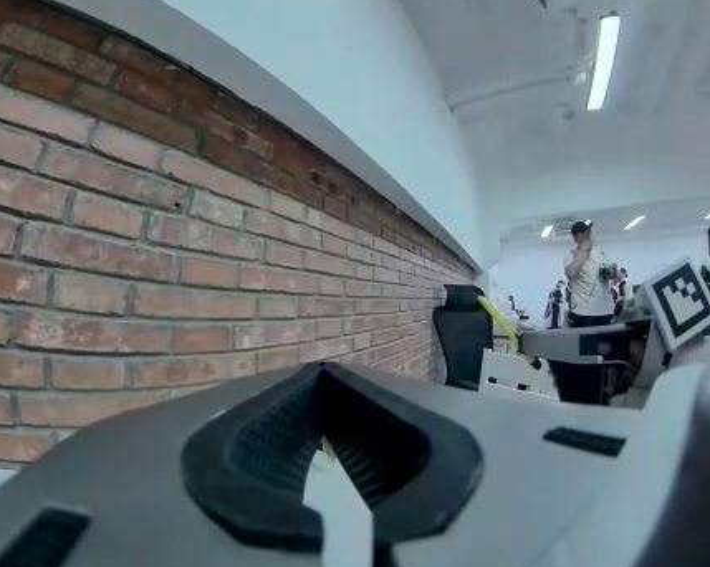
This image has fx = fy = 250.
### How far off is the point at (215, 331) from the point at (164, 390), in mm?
roughly 135 mm

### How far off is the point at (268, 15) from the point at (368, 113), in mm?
roughly 371 mm

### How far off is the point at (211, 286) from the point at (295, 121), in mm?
roughly 392 mm

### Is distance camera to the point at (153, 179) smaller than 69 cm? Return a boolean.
true

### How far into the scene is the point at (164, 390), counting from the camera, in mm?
roughly 332 mm

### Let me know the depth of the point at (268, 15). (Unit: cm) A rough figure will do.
roughly 28 cm

